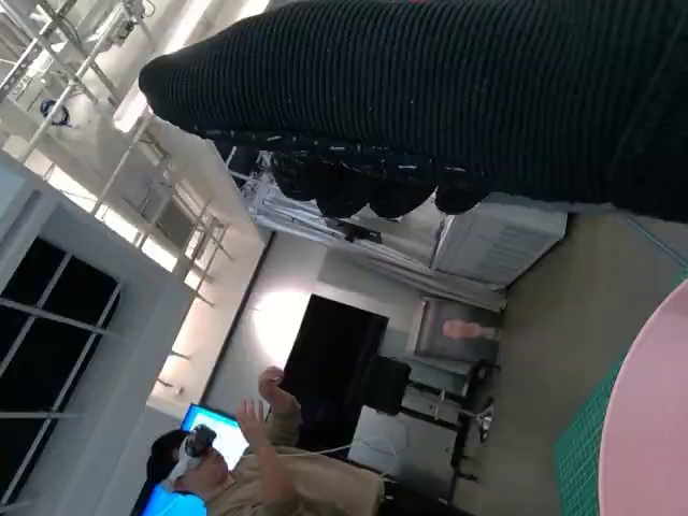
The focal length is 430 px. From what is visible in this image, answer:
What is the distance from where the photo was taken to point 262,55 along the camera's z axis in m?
0.072

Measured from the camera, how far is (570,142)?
2.25 inches

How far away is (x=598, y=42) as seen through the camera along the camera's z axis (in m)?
0.054

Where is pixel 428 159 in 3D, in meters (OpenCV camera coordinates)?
(0.013, -0.015, 0.067)

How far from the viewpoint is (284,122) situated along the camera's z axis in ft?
0.244

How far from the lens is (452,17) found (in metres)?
0.062

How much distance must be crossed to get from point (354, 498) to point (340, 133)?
143.4cm

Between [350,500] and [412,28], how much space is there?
144.0cm

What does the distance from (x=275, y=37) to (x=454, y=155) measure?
1.40 inches

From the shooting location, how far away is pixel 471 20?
6.1 cm

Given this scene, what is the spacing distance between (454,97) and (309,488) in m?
1.406

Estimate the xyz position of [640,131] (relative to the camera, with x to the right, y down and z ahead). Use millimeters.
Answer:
(36, -15, 52)

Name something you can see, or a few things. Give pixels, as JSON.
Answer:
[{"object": "person", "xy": [258, 473]}]

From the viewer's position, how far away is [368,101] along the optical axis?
67 millimetres

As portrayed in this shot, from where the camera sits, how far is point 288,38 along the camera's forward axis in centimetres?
7.0
